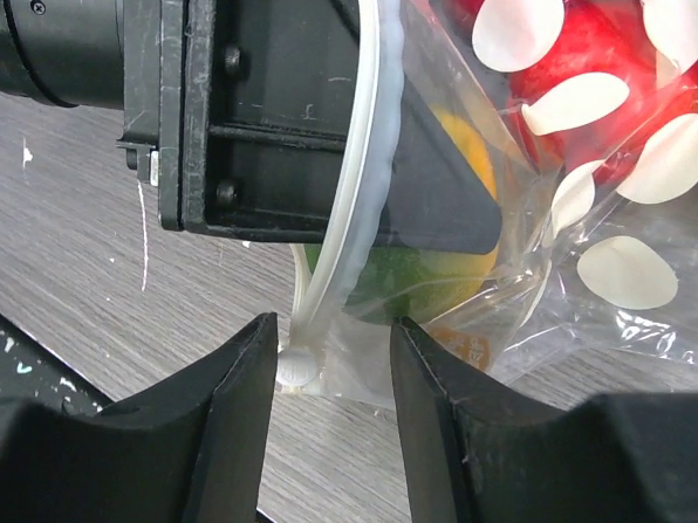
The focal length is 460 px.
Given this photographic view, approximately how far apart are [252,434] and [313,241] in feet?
0.154

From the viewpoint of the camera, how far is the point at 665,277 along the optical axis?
164 millimetres

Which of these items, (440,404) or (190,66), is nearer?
(440,404)

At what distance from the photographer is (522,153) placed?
0.494 ft

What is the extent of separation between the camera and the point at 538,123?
150 mm

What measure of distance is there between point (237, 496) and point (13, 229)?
0.994ft

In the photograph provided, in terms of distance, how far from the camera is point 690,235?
0.578 feet

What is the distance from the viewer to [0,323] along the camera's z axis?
0.952 feet

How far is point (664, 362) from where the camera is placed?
0.575ft

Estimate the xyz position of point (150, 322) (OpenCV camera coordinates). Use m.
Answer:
(-0.111, 0.034, 0.253)

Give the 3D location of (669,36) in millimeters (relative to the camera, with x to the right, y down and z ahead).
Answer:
(91, -64, 134)

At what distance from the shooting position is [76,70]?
0.126m

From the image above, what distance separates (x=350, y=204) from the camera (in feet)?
0.338

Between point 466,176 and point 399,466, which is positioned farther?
point 399,466

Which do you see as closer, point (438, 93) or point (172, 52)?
point (172, 52)

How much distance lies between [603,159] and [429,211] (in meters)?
0.066

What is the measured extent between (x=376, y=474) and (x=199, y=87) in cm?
17.3
